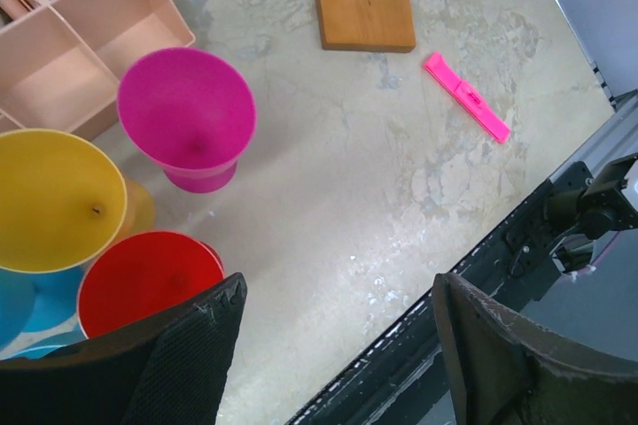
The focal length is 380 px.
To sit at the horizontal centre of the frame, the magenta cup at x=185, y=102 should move right.
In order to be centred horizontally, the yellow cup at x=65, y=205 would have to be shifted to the right.
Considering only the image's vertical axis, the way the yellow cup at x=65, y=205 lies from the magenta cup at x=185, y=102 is down.
